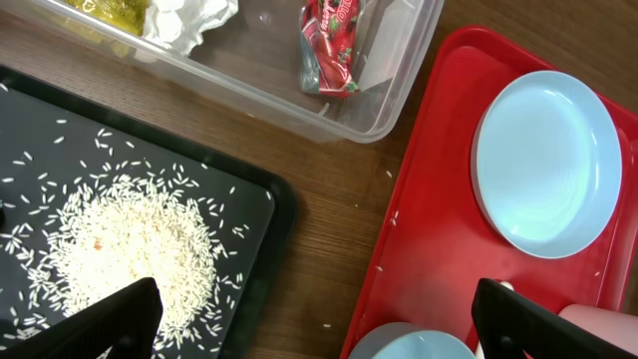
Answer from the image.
Input: Estimate the position of the red wrapper with respect to the gripper's fingertips: three numbers x, y, z in centimeters, camera axes x right, y down, z forward.
Output: (0.9, -16.1, 15.3)
